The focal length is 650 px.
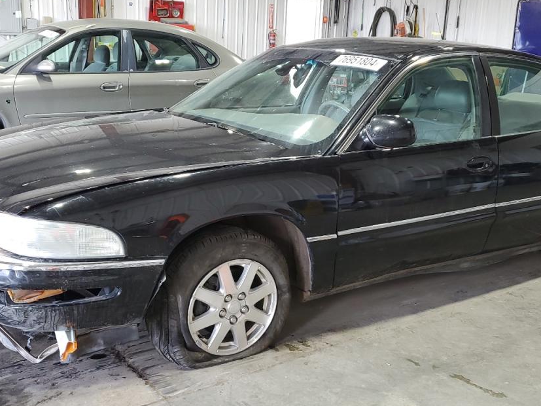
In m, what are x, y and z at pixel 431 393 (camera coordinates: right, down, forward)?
(0.70, 0.83, 2.78)

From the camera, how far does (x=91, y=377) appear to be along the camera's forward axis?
2.81 meters

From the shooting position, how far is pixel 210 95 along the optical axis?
3836 mm

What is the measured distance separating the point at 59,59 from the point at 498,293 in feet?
14.9

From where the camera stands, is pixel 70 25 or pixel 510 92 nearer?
pixel 510 92

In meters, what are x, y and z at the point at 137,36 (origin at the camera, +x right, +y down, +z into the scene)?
(-1.30, -1.63, 6.54)

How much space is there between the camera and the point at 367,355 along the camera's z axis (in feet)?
10.1

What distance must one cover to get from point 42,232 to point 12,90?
4091mm

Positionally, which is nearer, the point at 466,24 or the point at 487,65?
the point at 487,65

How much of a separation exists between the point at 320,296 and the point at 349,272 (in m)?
0.18

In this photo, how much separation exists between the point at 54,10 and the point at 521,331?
10.0 metres

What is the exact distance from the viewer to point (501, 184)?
3565 millimetres

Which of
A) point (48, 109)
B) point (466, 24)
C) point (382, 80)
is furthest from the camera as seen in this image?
point (466, 24)

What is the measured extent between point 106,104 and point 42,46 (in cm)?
77

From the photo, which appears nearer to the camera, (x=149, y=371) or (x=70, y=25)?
(x=149, y=371)

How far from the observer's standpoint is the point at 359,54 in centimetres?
345

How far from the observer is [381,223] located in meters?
3.15

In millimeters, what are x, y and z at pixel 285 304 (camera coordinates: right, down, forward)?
(71, 476, 3027)

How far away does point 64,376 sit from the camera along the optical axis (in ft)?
9.23

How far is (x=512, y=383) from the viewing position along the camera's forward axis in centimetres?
290

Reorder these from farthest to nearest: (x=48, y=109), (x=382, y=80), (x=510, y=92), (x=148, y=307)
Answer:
(x=48, y=109), (x=510, y=92), (x=382, y=80), (x=148, y=307)

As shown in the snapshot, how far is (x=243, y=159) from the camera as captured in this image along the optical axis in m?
2.86

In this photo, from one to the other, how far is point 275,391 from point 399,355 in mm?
713
